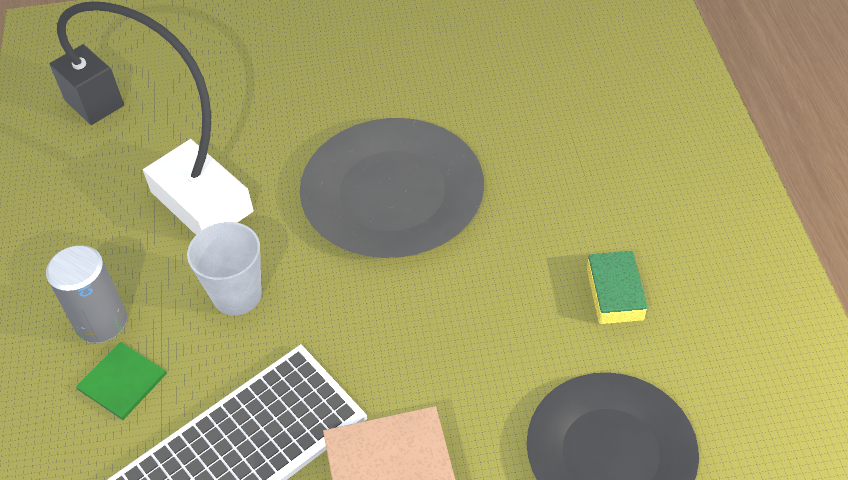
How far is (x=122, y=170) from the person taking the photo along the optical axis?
1.498 metres

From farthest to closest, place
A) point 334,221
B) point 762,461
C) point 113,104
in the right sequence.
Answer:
point 113,104, point 334,221, point 762,461

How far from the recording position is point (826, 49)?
2.595m

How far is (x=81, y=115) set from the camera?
5.122 feet

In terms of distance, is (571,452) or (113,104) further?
(113,104)

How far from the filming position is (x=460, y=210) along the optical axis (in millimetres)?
1415

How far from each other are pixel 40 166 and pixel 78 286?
35.5 cm

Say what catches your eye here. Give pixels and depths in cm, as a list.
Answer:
- sponge (616, 287): 130.7 cm
- tile (121, 380): 127.7 cm

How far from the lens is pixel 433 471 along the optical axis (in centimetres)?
113.8

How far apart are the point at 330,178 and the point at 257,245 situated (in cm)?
21.4

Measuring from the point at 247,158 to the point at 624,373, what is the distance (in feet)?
2.007

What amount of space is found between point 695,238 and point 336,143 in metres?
0.511

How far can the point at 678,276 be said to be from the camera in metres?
1.351

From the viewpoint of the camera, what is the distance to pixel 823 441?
1.203 metres

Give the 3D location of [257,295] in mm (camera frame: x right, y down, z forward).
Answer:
(-210, 70, 1332)

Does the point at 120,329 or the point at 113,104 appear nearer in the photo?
the point at 120,329

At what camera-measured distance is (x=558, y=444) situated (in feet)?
3.956

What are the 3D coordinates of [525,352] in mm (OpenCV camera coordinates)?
(124, 137, 1290)
